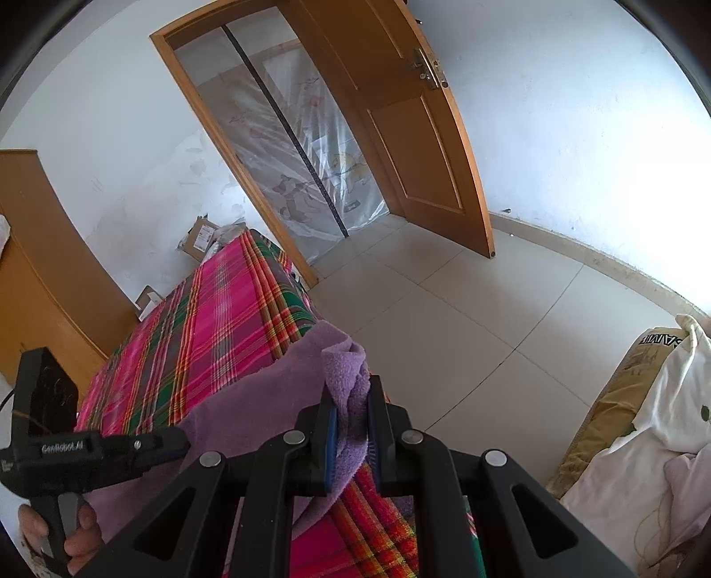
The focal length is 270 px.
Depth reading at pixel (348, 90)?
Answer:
About 122.7cm
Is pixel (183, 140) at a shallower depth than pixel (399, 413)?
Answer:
No
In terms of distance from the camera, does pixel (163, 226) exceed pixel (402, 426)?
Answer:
Yes
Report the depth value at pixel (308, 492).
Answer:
About 6.6cm
